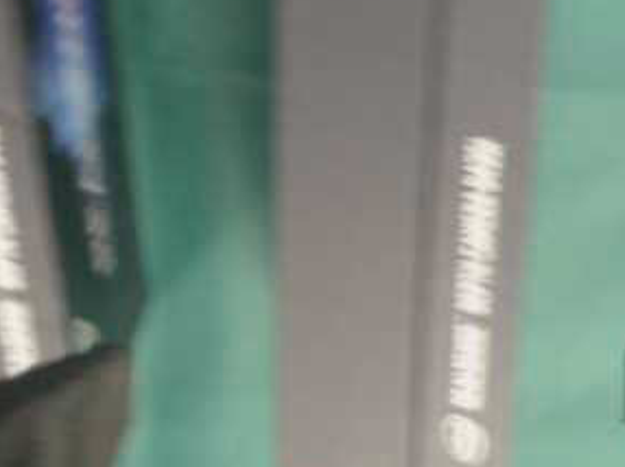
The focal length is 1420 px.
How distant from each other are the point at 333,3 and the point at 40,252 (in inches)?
3.16

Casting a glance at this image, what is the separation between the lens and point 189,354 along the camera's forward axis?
1.338ft

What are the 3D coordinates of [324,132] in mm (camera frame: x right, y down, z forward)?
(2, -20, 289)

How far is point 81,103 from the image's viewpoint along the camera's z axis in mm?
335

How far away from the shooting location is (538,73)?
0.28 meters

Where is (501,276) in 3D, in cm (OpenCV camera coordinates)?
(4.0, 0.9, 29.6)

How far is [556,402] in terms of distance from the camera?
1.328ft

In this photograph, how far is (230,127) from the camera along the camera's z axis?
1.252ft

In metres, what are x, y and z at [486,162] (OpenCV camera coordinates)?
(0.035, -0.014, 0.287)

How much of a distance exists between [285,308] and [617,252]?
122 mm

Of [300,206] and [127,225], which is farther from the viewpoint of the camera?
[127,225]

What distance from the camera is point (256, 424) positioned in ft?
1.36

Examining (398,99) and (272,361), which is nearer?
(398,99)

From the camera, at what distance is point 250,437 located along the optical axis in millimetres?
416

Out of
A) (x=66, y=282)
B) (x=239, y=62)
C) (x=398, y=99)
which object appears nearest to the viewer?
(x=398, y=99)

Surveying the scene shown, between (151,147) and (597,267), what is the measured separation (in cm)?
12.6

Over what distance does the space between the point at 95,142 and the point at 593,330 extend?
14.8cm

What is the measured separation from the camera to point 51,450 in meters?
0.14

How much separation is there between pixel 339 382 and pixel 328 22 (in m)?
0.08

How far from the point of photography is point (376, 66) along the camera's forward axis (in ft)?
0.93

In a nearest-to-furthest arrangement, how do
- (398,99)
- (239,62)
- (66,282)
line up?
(398,99) < (66,282) < (239,62)

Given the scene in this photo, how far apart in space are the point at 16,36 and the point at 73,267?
56 millimetres

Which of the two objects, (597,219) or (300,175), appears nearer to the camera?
(300,175)
